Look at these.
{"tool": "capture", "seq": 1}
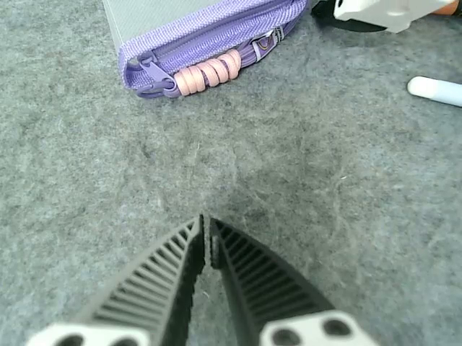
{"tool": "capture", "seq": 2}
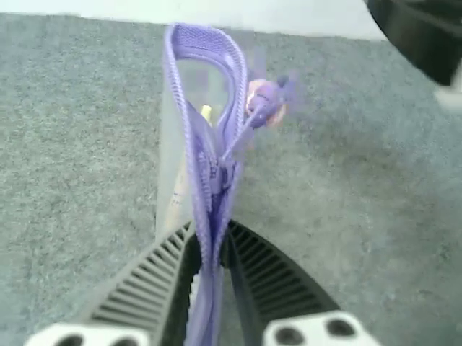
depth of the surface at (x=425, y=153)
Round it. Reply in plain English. The surface at (x=425, y=153) appears at a camera distance of 0.45 m.
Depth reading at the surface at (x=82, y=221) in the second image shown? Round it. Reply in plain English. Along the camera's viewing axis, the surface at (x=82, y=221) in the second image shown is 0.31 m out.
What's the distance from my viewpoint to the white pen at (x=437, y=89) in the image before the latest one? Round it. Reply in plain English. The picture puts the white pen at (x=437, y=89) in the image before the latest one at a depth of 0.20 m.
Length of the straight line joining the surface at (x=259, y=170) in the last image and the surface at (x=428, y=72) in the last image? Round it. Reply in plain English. The distance of the surface at (x=259, y=170) in the last image from the surface at (x=428, y=72) in the last image is about 0.27 m.
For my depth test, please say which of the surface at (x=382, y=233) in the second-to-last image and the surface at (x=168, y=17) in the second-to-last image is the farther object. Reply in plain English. Of the two, the surface at (x=382, y=233) in the second-to-last image and the surface at (x=168, y=17) in the second-to-last image, the farther is the surface at (x=168, y=17) in the second-to-last image.
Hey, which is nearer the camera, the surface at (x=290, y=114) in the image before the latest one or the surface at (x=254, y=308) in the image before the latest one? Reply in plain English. Of the surface at (x=290, y=114) in the image before the latest one and the surface at (x=254, y=308) in the image before the latest one, the one in front from the camera's view is the surface at (x=254, y=308) in the image before the latest one.
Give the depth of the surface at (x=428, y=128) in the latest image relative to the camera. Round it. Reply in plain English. From the lens, the surface at (x=428, y=128) in the latest image is about 0.48 m away.
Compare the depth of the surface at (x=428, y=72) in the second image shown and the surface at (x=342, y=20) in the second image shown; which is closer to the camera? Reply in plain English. Comparing the surface at (x=428, y=72) in the second image shown and the surface at (x=342, y=20) in the second image shown, the smaller distance from the camera belongs to the surface at (x=428, y=72) in the second image shown.
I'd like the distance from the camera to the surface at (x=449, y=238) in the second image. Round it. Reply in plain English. The distance from the camera to the surface at (x=449, y=238) in the second image is 0.38 m.
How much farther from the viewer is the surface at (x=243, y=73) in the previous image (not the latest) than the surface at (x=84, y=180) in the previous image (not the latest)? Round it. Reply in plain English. The offset in depth of the surface at (x=243, y=73) in the previous image (not the latest) relative to the surface at (x=84, y=180) in the previous image (not the latest) is 0.03 m.
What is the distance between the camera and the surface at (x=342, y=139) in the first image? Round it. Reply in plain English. Looking through the camera, the surface at (x=342, y=139) in the first image is about 0.19 m away.
